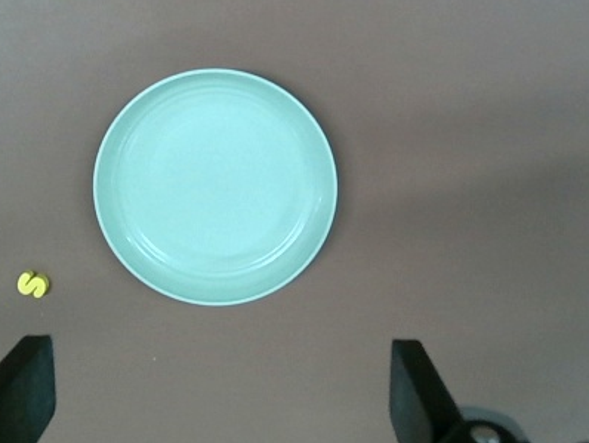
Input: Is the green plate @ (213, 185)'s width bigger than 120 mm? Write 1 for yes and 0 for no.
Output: 1
